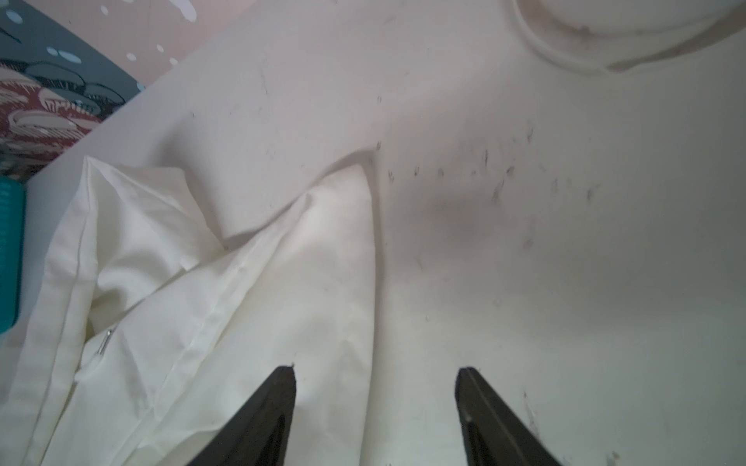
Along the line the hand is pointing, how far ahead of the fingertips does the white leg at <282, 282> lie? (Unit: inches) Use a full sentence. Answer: Along the tool axis, the white leg at <282, 282> sits beyond the tool tip by 3 in.
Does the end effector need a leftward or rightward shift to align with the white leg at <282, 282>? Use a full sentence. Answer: For alignment with the white leg at <282, 282>, the direction of travel is left.
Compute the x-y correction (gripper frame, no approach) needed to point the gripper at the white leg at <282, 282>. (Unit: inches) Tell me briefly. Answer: Move the gripper 3 in left and 1 in down.
